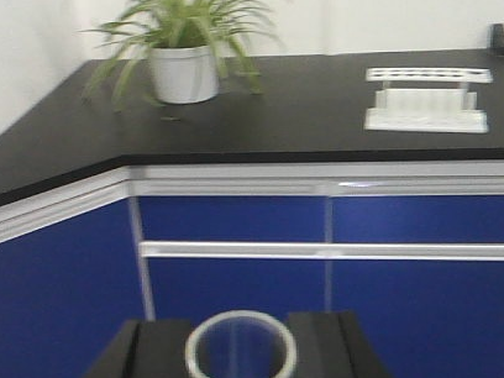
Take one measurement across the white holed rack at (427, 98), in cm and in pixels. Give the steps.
True size: about 19.4 cm
Edges: (375, 97), (476, 100)
Apparent size = sqrt((476 - 375)^2 + (100 - 97)^2) = 101 px
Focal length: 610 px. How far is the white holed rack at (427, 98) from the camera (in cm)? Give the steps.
Distance = focal length * true size / apparent size = 610 * 19.4 / 101 = 117.2 cm
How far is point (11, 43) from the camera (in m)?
1.317
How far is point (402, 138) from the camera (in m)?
1.138
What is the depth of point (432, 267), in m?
1.229
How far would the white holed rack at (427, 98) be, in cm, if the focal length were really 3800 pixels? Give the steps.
Distance = focal length * true size / apparent size = 3800 * 19.4 / 101 = 729.9 cm
